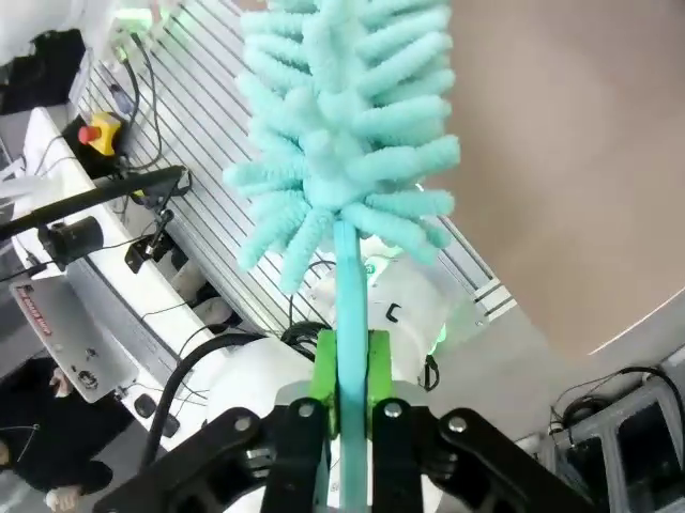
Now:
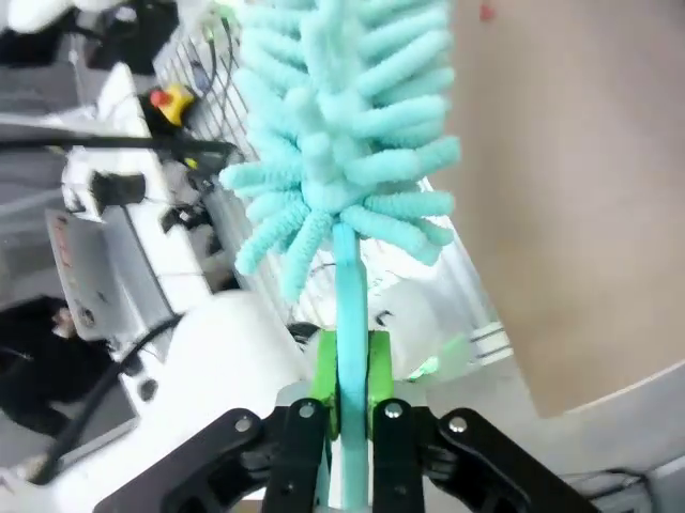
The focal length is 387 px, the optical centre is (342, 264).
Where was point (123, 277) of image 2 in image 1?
[106, 324]
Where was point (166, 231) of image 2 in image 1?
[136, 270]
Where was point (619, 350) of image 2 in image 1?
[625, 290]
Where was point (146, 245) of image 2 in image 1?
[119, 289]
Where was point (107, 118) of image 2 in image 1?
[38, 168]
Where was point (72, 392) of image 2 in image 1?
[90, 445]
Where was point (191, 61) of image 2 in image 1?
[108, 86]
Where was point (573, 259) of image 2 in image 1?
[568, 215]
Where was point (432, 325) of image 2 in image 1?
[435, 298]
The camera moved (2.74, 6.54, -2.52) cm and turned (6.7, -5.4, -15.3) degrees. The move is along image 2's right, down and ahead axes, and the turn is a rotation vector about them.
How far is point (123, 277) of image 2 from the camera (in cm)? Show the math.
Match in image 1: (106, 324)
Lens distortion: too large to triangulate
Estimated depth ≈ 90.0 cm
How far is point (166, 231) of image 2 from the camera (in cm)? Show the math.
Match in image 1: (136, 270)
Lens distortion: too large to triangulate
Estimated depth ≈ 77.9 cm
